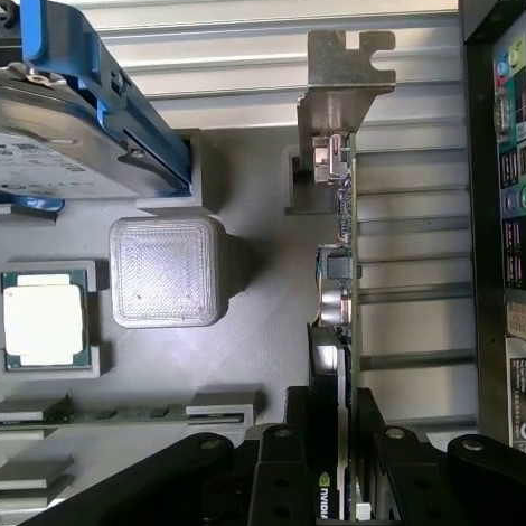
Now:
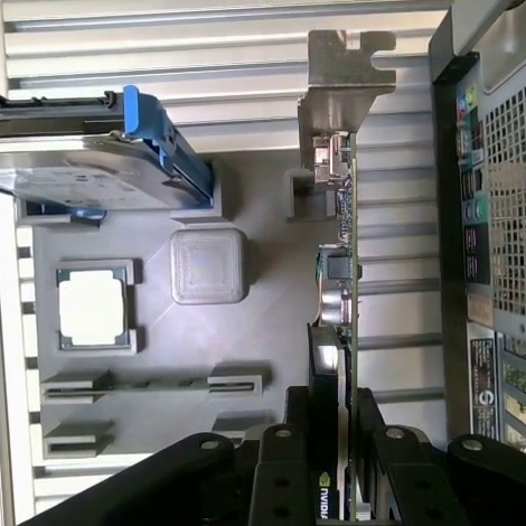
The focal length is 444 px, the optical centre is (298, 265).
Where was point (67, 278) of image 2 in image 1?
[14, 283]
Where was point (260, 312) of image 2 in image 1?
[252, 325]
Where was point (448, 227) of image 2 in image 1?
[482, 221]
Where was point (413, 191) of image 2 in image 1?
[439, 177]
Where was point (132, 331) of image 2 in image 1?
[94, 349]
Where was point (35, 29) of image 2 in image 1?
out of view
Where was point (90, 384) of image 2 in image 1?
[39, 415]
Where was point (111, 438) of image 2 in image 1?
[70, 478]
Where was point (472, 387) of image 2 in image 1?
[512, 417]
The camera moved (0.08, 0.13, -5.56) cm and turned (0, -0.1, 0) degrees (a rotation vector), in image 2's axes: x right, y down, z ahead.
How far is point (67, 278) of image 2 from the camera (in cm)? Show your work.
In image 1: (14, 283)
Lens distortion: small
With the camera's turn undone = (14, 283) rotated by (0, 0.1, 0) degrees = (15, 283)
Disparity in x = 15 - 67 = -52 px
Pixels from centre = 15 - 298 = -283 px
Depth = (focal length * move right - pixels from centre * move ahead) / disparity = (444 * 0.08 - (-283) * (-5.56)) / (-52) = (35.52 - 1573.48) / (-52) = -1537.96 / (-52) = 29.6 cm
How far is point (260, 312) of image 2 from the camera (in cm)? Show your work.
In image 1: (252, 325)
Lens distortion: small
With the camera's turn undone = (252, 325) rotated by (0, 0.1, 0) degrees = (253, 325)
Disparity in y = 325 - 312 = 13 px
Pixels from centre = 325 - 265 = 60 px
Depth = (focal length * move down - pixels from centre * move ahead) / disparity = (444 * 0.13 - 60 * (-5.56)) / 13 = (57.72 - (-333.6)) / 13 = 391.32 / 13 = 30.1 cm
